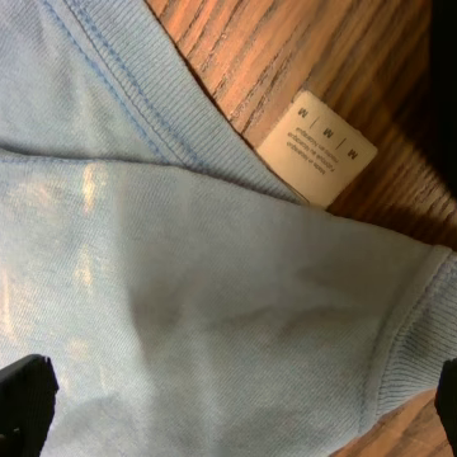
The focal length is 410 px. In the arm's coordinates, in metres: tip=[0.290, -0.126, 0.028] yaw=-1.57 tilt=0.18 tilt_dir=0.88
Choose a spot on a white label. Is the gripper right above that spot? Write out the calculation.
White label: at (316, 151)
Spot straight below the gripper: (261, 310)
Gap right in the picture ≈ 0.014 m
Gap up in the picture ≈ 0.047 m
Picture right, in the arm's axes = (cos(yaw), sin(yaw)) = (cos(-1.57), sin(-1.57)) = (0.001, -1.000)
Picture up, in the arm's axes = (-sin(yaw), cos(yaw)) = (1.000, 0.001)
Move = gap right × picture right + gap up × picture up = 0.014 × (0.001, -1.000) + 0.047 × (1.000, 0.001) = (0.047, -0.014) m
Target = tip + move = (0.290, -0.126) + (0.047, -0.014) = (0.337, -0.140) m
Distance to move = √(0.047² + (-0.014)²) = 0.049 m
Lined up (within 0.02 m)? 0.049 ≥ 0.02, so no
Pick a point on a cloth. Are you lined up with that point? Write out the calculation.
Cloth: at (81, 234)
Spot straight below the gripper: (261, 310)
Gap right in the picture ≈ -0.058 m
Gap up in the picture ≈ 0.019 m
Picture right, in the arm's axes = (cos(yaw), sin(yaw)) = (cos(-1.57), sin(-1.57)) = (0.001, -1.000)
Picture up, in the arm's axes = (-sin(yaw), cos(yaw)) = (1.000, 0.001)
Move = gap right × picture right + gap up × picture up = -0.058 × (0.001, -1.000) + 0.019 × (1.000, 0.001) = (0.019, 0.058) m
Target = tip + move = (0.290, -0.126) + (0.019, 0.058) = (0.309, -0.068) m
Distance to move = √(0.019² + 0.058²) = 0.061 m
Lined up (within 0.02 m)? 0.061 ≥ 0.02, so no
